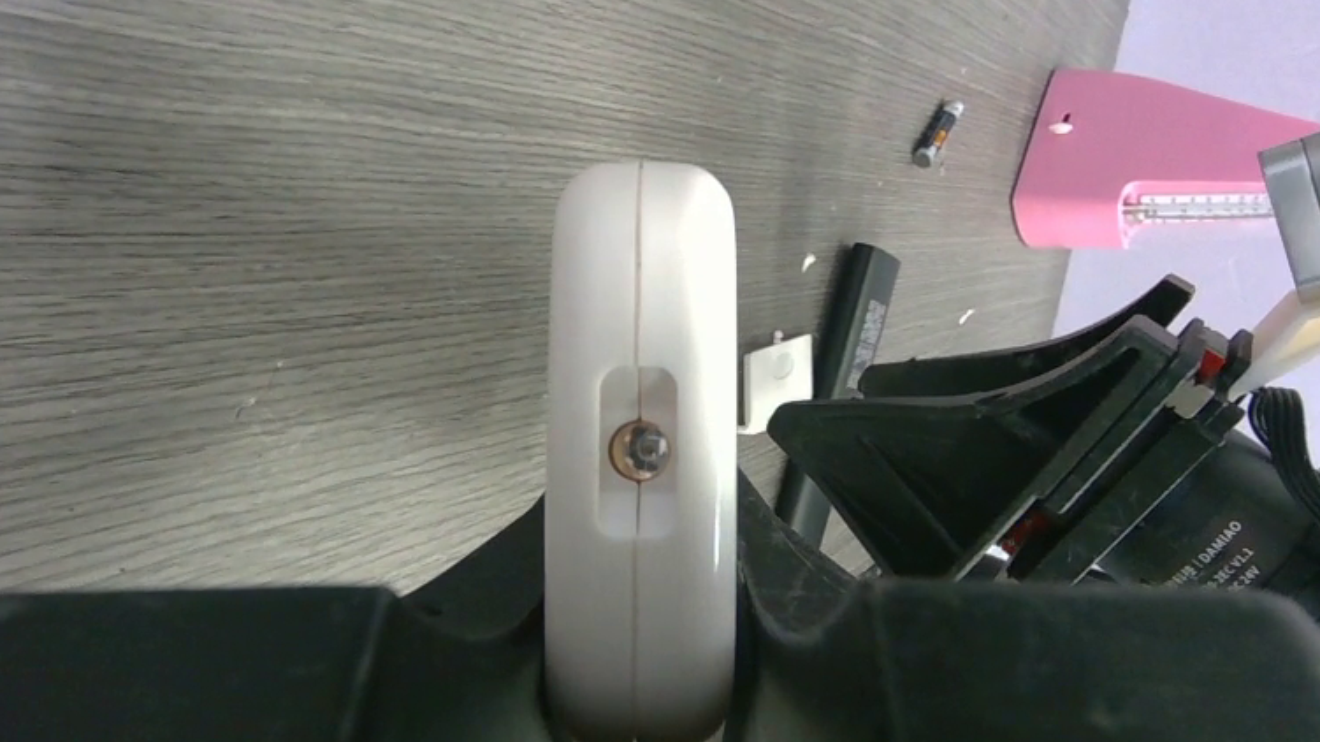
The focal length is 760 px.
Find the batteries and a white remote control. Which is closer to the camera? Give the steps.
Batteries: at (935, 132), depth ≈ 37.6 cm
White remote control: at (640, 428), depth ≈ 7.5 cm
Depths: 7.5 < 37.6
Closer to the camera: white remote control
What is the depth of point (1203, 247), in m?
0.671
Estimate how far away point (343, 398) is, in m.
0.167
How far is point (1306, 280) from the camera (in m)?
0.185
